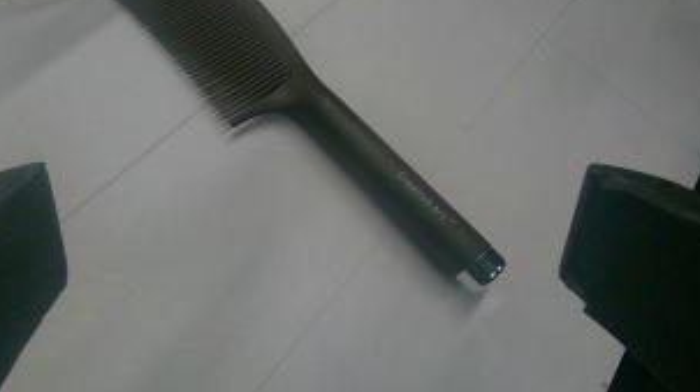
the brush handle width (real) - 2 centimeters
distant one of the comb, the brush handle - The comb
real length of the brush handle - 11 centimeters
